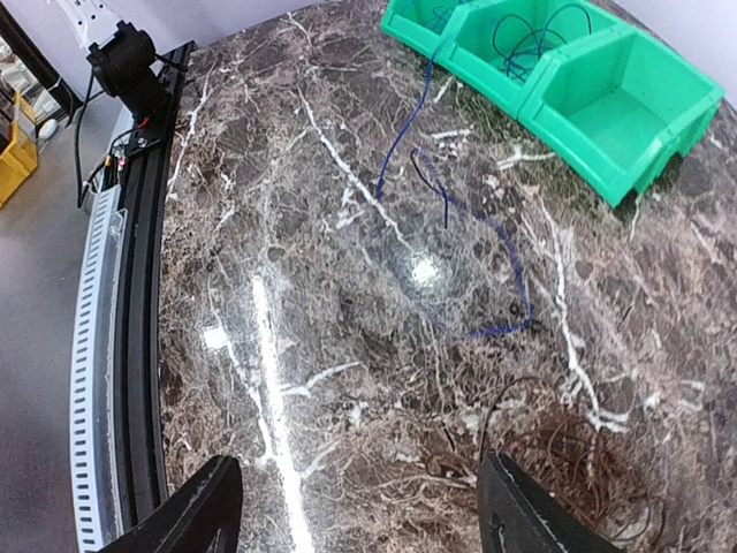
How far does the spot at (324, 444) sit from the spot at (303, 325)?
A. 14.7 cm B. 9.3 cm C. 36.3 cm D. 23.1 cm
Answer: B.
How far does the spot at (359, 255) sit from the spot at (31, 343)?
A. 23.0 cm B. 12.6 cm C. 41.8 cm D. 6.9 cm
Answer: C.
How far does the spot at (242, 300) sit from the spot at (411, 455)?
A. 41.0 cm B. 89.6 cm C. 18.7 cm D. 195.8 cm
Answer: C.
